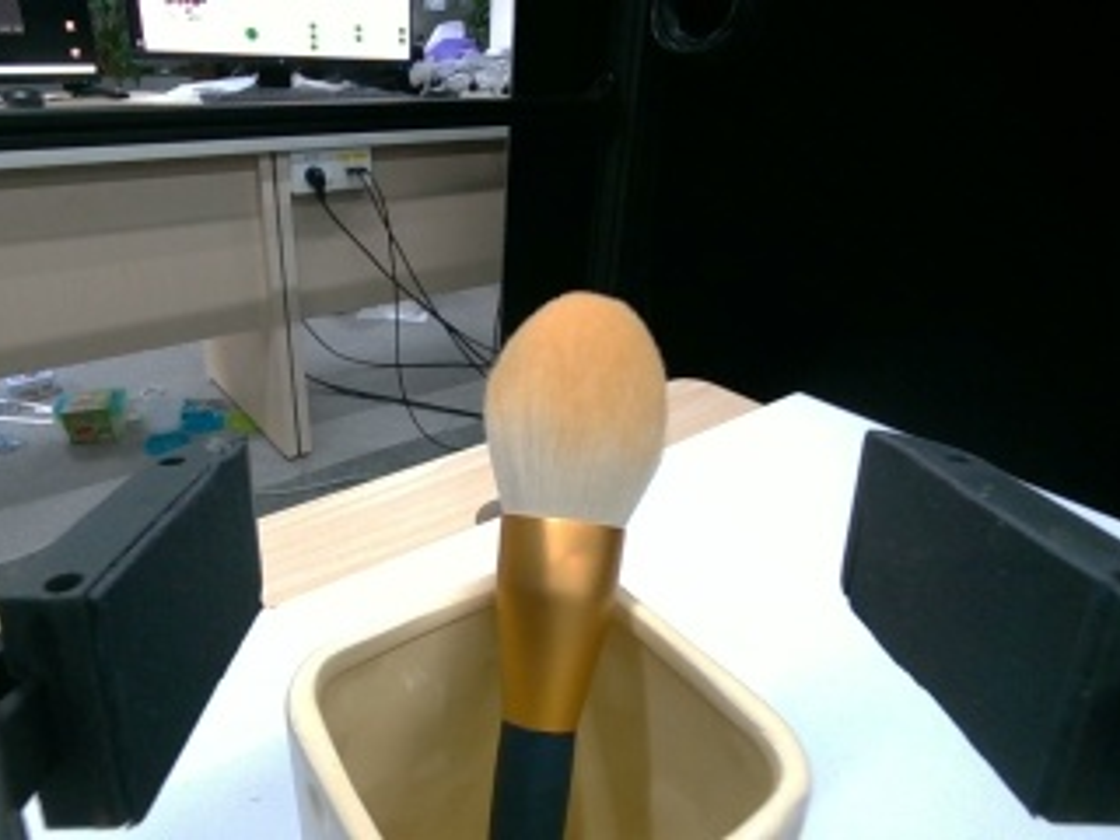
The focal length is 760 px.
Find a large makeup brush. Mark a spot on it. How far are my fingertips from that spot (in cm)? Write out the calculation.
Where the fingertips would meet: pixel (558, 471), depth ≈ 11.4 cm
Large makeup brush: pixel (572, 404), depth ≈ 16.3 cm
Ahead = object depth - fingertip depth = 16.3 - 11.4 = 4.9 cm
Right of the fingertips ≈ 0.7 cm
Down from the fingertips ≈ -1.1 cm
Straight-line distance = √(ahead² + right² + down²) = √(4.9² + 0.7² + (-1.1)²) = 5.1 cm
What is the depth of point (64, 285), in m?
1.339
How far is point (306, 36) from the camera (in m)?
1.684
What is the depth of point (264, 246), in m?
1.506
